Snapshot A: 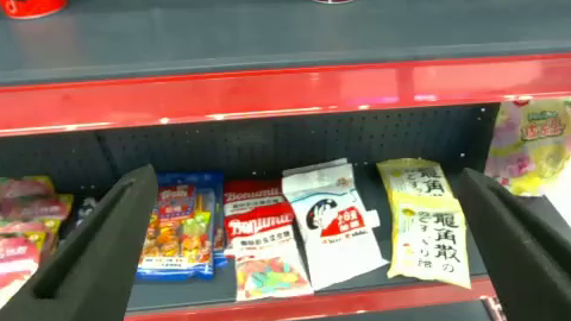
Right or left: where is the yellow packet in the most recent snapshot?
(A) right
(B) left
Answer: A
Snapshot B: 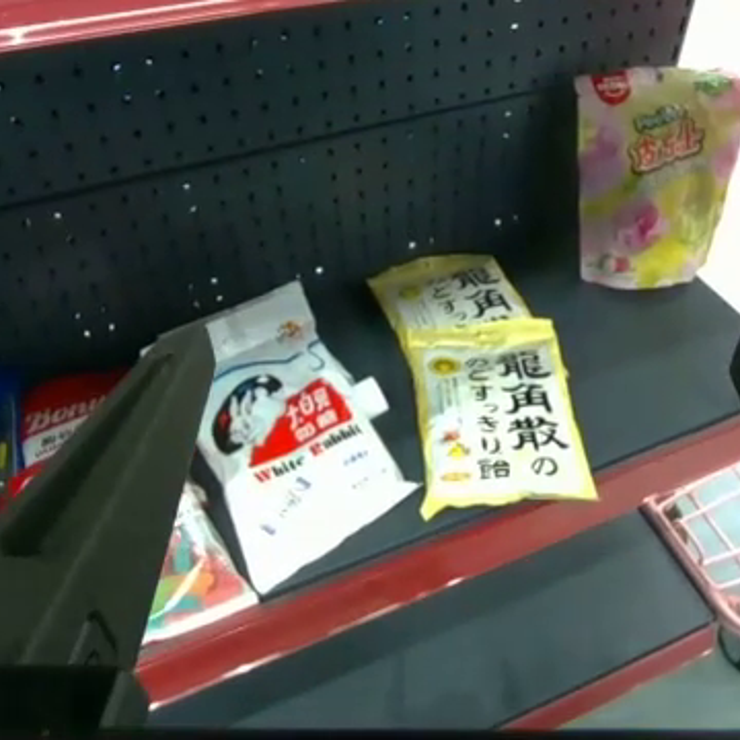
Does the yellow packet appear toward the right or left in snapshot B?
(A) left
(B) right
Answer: B
